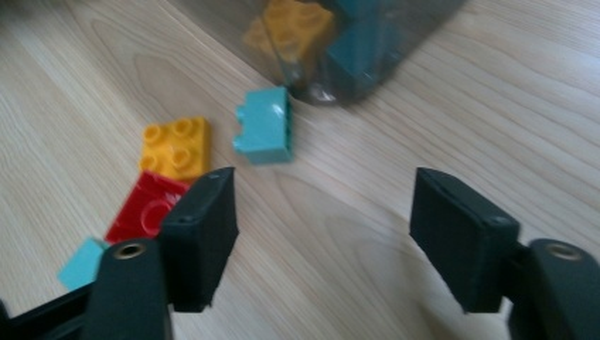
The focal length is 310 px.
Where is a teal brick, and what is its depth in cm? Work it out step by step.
Position in the image: (265, 126)
Opposite edges: (262, 89), (262, 163)
Apparent size = 163 - 89 = 74 px
True size ≈ 3.4 cm
Distance from the camera = focal length · true size / apparent size = 310 · 3.4 / 74 = 14.2 cm
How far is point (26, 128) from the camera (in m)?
0.183
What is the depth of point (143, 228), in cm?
12.1
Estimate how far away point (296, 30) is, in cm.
13.5
